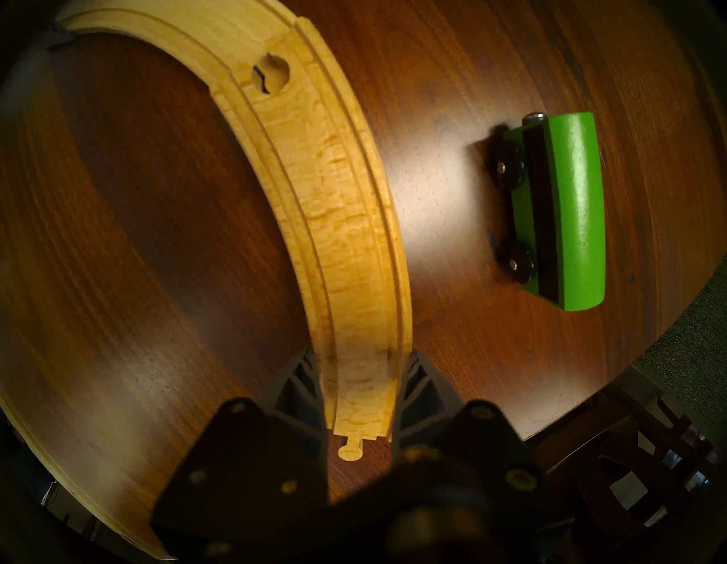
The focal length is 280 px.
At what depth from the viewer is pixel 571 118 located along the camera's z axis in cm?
7.6

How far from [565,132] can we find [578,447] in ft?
3.255

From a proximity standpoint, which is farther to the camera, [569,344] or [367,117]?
[569,344]

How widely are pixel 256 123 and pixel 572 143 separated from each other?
0.105m

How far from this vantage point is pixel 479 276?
12.9cm

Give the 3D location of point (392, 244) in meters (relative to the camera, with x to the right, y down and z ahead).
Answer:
(0.012, -0.013, 0.099)

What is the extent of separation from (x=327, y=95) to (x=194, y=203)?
0.070 metres

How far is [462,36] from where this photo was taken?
3.86 inches

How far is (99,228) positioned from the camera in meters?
0.108

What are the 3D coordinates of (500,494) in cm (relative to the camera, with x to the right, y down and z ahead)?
(2.8, 4.2, 4.6)

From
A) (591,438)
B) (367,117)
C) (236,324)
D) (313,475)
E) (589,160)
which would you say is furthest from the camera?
(591,438)

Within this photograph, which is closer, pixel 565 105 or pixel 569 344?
pixel 565 105

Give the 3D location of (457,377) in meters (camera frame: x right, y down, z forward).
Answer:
(0.053, 0.053, 0.144)

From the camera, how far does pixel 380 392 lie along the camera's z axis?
0.120m

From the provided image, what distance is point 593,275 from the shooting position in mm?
92

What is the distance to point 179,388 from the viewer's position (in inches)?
5.27

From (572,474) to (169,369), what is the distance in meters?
1.010

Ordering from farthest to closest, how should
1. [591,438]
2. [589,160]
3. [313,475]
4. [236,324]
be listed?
[591,438] → [236,324] → [589,160] → [313,475]

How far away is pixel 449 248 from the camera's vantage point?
124mm

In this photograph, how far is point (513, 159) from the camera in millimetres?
100

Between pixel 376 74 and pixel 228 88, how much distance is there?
0.057 meters

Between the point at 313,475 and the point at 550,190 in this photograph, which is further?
the point at 550,190

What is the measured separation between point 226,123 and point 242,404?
10.4cm
